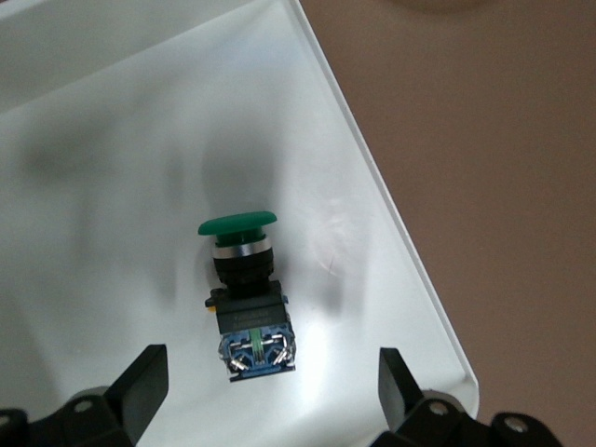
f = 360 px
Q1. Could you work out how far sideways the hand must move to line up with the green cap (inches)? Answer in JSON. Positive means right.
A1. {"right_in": -0.8}

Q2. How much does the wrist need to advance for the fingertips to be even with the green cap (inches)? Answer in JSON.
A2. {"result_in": 0.9}

